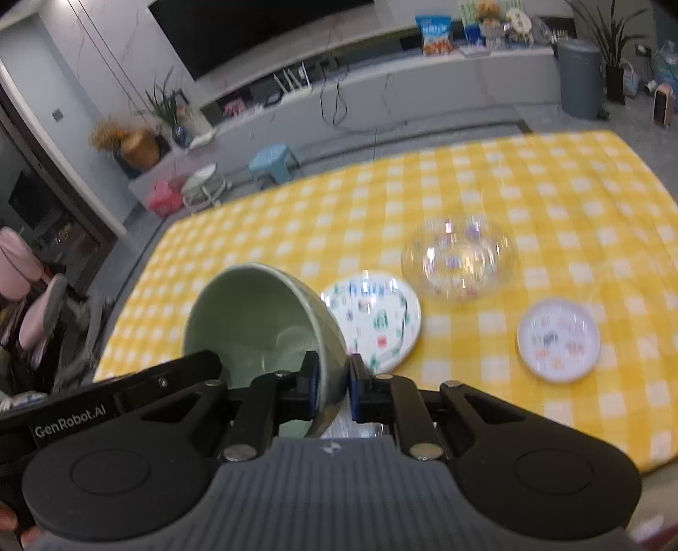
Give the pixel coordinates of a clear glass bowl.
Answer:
(457, 259)

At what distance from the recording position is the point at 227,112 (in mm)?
1872

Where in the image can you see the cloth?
[550,190]

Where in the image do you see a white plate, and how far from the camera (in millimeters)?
(375, 322), 374 millimeters

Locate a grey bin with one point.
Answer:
[577,75]

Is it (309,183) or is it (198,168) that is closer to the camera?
(309,183)

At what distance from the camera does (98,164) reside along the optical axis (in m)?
1.985

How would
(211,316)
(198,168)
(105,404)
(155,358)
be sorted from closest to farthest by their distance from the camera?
(105,404) → (211,316) → (155,358) → (198,168)

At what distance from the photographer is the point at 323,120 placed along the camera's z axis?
5.269 ft

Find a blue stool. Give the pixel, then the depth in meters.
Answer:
(273, 159), 1.478 meters

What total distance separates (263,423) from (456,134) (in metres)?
1.552

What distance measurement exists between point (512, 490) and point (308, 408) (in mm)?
63

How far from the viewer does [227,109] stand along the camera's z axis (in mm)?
1860

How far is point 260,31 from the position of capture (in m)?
1.316

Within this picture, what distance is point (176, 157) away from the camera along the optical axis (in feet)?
6.290

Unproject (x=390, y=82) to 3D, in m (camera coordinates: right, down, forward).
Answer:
(0.290, -1.040, 1.380)

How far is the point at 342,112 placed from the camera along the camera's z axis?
5.102ft

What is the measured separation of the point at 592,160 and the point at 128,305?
103.9 centimetres

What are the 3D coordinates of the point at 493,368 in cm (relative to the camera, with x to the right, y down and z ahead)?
(16.3, 8.5, 28.8)

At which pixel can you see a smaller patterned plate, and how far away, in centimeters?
(559,339), 26.9 centimeters

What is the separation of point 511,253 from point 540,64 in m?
1.530

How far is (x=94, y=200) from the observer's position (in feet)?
6.651

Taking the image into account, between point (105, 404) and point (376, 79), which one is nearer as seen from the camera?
point (105, 404)
